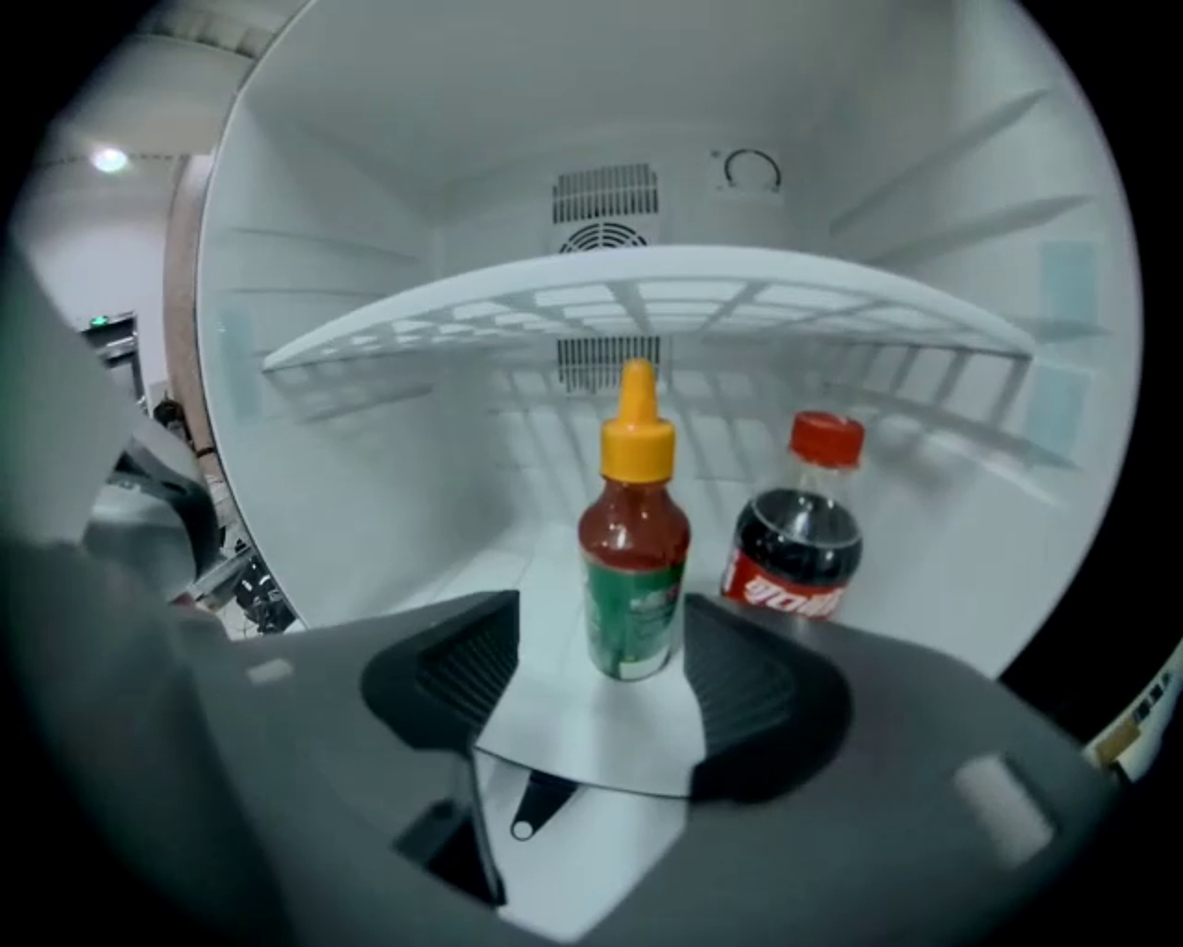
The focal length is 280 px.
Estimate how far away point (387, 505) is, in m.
0.206
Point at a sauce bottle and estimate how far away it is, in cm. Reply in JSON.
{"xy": [634, 533], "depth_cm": 11.3}
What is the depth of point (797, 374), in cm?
18.8
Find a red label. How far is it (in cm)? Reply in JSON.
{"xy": [745, 583], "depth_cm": 11.1}
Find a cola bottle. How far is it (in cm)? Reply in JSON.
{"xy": [799, 537], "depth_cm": 9.7}
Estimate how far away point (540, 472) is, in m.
0.280
